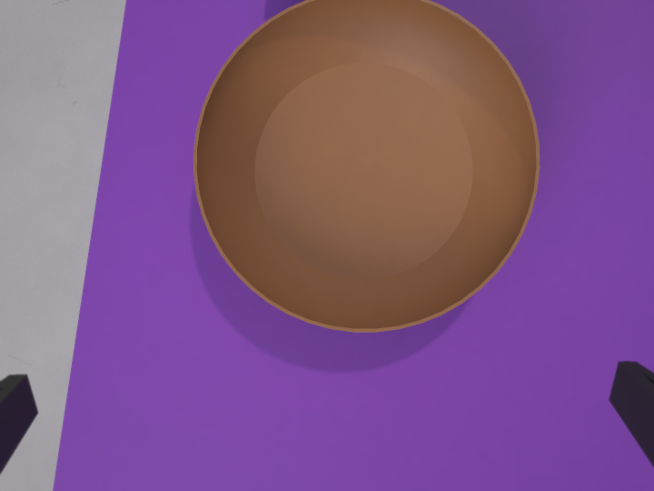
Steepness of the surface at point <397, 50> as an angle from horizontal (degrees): 42
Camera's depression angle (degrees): 86
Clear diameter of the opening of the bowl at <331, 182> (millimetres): 106
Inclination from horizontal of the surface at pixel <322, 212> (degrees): 0
